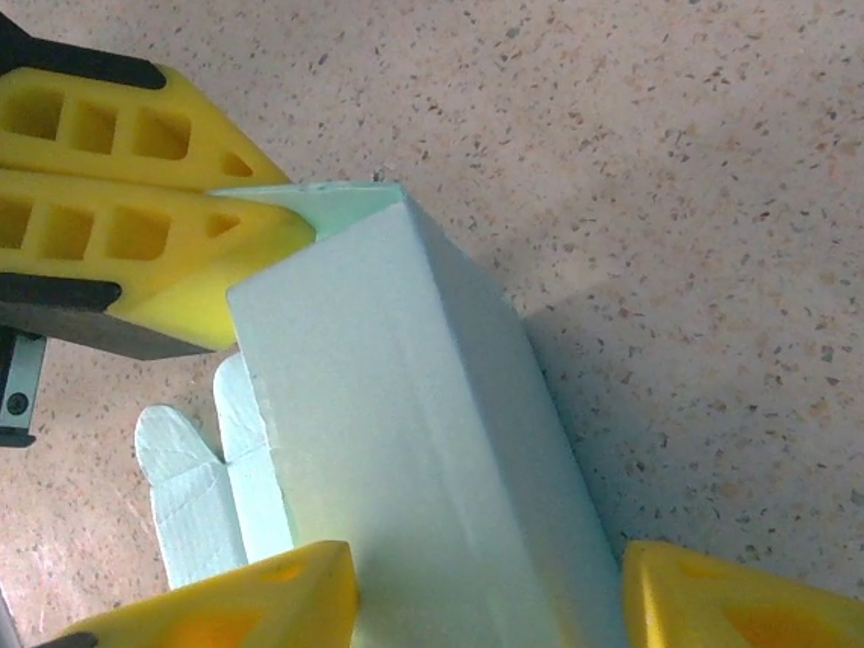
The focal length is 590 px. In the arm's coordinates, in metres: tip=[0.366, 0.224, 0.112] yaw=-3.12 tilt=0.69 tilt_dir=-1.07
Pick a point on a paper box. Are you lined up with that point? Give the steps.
Paper box: at (400, 421)
Spot straight below the gripper: (486, 571)
Offset right in the picture ≈ -0.013 m
Offset up in the picture ≈ 0.023 m
Picture right, in the arm's axes = (cos(yaw), sin(yaw)) = (cos(-3.12), sin(-3.12)) = (-1.000, -0.022)
Picture up, in the arm's axes = (-sin(yaw), cos(yaw)) = (0.022, -1.000)
Move = offset right × picture right + offset up × picture up = -0.013 × (-1.000, -0.022) + 0.023 × (0.022, -1.000) = (0.014, -0.023) m
Goal = tip + move = (0.366, 0.224) + (0.014, -0.023) = (0.380, 0.201) m
Distance to move = √(0.014² + (-0.023)²) = 0.027 m
Lined up (within 0.02 m)? 0.027 ≥ 0.02, so no
